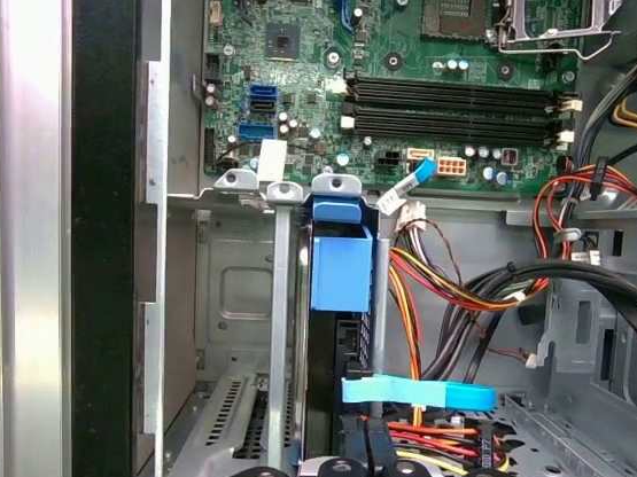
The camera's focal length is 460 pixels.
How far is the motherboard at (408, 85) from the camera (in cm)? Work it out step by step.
Physical size ≈ 24.1 cm
Edge pixels: (204, 83), (572, 88)
Apparent size = √((572 − 204)² + (88 − 83)²) = 368 px
Depth = focal length × physical size ÷ apparent size = 460 × 24.1 ÷ 368 = 30.1 cm
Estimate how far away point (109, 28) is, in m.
0.13
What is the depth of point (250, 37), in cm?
28.5
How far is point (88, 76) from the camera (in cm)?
13.5
